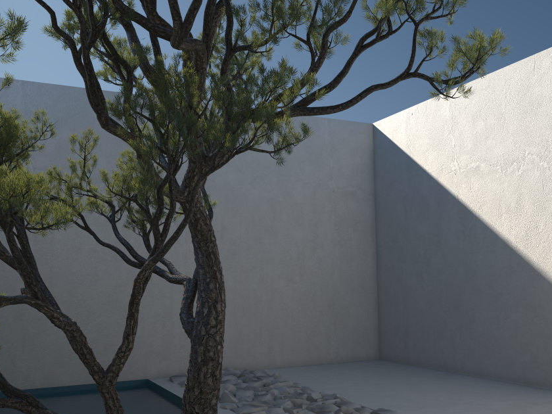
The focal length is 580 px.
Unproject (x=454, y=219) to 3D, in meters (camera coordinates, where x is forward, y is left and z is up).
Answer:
(5.70, -1.73, -0.12)

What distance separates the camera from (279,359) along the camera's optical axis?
605cm

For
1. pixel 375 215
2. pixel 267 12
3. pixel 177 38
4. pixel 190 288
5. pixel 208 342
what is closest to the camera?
pixel 177 38

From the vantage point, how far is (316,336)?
6284 mm

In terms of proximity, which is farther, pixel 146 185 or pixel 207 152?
pixel 207 152

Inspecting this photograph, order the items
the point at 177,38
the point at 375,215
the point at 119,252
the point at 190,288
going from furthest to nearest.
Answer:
the point at 375,215 → the point at 119,252 → the point at 190,288 → the point at 177,38

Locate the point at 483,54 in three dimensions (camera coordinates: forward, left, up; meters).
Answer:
(2.35, -0.81, 0.59)

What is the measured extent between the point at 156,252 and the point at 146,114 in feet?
12.2

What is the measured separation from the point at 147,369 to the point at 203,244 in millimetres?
3078

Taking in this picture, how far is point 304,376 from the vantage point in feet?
17.9

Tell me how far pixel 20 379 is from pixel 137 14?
3972 millimetres

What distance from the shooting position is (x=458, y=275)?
5606 millimetres

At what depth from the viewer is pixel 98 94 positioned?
2278mm

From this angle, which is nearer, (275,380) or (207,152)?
(207,152)

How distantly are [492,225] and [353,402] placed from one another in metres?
2.14

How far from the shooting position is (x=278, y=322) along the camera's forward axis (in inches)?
240

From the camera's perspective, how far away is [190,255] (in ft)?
18.9

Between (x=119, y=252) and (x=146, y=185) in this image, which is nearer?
(x=146, y=185)

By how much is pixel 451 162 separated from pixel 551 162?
3.68 ft

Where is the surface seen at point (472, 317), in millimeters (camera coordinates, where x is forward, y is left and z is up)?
(5410, -1833, -1032)

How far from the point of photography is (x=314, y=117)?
21.7ft

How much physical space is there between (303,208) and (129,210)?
11.0ft

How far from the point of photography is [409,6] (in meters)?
2.34
